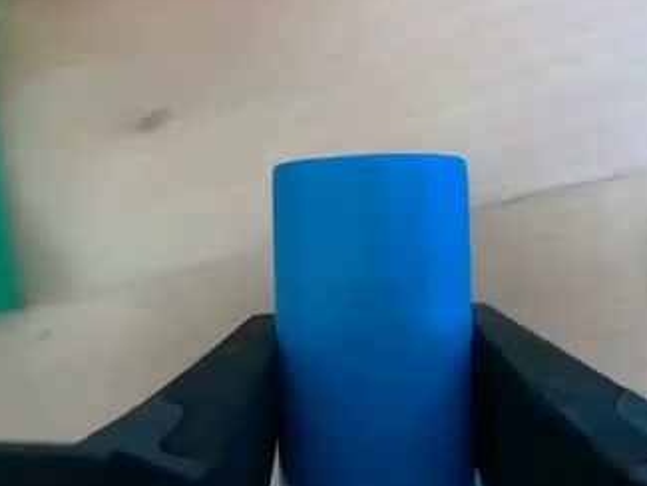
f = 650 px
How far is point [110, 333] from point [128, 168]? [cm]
approximately 3.7 cm
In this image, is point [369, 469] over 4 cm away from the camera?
yes
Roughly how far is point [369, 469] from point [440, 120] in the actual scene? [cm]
approximately 7.6 cm
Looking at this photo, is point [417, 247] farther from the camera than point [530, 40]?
no
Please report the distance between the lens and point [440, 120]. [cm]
approximately 13.6 cm
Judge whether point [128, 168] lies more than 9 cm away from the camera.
yes
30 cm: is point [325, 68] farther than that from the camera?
no
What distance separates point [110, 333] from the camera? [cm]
approximately 14.2 cm
